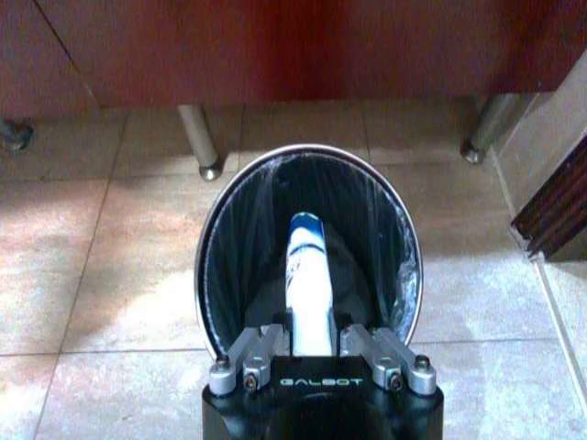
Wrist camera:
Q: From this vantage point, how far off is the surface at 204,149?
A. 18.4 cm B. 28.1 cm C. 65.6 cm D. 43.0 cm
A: C
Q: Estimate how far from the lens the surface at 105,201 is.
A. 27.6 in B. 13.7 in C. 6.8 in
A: A
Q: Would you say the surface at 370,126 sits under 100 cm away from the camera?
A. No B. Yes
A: B
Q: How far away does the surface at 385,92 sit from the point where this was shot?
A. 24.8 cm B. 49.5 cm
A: B
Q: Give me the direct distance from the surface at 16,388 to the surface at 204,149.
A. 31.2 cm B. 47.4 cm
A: B
